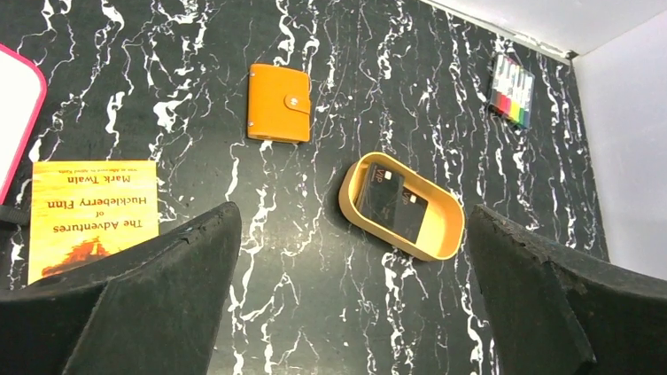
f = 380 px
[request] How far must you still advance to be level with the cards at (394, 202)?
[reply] About 222 millimeters.
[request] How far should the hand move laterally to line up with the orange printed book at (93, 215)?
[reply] Left: 263 millimeters.
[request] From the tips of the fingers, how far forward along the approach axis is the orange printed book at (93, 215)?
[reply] About 121 millimeters.
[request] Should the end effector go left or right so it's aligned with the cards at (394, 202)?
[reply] Right.
